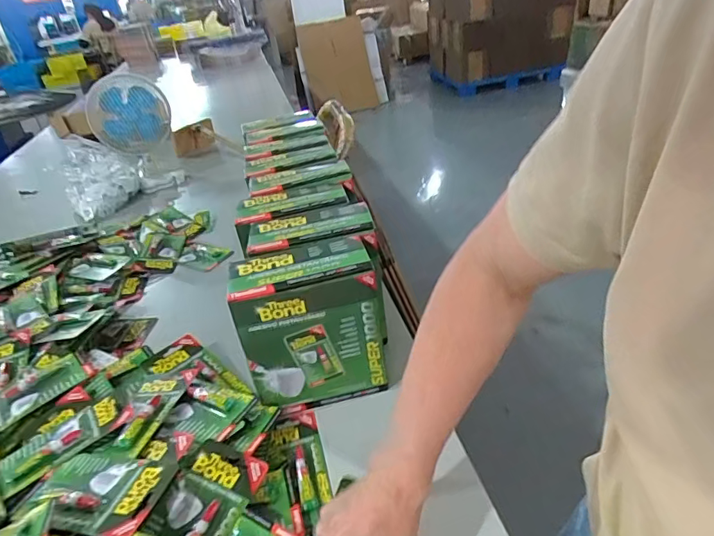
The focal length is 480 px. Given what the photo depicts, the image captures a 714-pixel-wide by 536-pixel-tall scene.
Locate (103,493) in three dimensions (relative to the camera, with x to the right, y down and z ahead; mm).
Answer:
(-261, 232, 498)

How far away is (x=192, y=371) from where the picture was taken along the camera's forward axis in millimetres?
661

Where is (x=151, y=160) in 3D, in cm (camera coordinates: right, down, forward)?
(-60.4, -31.6, 142.0)

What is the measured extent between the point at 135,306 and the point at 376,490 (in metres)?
0.664

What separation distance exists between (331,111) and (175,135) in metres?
0.485

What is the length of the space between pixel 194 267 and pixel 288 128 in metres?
0.358

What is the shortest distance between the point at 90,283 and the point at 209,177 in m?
0.570

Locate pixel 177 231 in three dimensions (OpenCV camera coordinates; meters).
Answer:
(-0.417, -0.086, 1.124)

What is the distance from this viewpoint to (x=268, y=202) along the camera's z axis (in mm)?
736

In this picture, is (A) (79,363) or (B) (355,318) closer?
(B) (355,318)

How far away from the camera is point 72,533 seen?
46.3 cm

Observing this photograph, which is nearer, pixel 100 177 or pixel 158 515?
pixel 158 515

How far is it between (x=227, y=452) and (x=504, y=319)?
0.346 meters

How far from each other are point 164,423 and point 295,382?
165mm

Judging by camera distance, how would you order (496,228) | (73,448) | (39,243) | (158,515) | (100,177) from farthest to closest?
(100,177) → (39,243) → (73,448) → (158,515) → (496,228)

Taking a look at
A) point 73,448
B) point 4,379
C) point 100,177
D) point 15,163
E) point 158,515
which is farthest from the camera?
point 15,163

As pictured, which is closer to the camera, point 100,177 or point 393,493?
point 393,493

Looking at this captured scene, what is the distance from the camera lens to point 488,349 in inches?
16.17

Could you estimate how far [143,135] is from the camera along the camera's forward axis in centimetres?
139.9

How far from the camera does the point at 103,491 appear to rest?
0.499m

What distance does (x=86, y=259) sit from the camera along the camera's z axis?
1006mm

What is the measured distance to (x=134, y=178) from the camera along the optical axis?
1.333 meters

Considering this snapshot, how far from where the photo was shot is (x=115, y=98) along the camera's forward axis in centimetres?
130.0
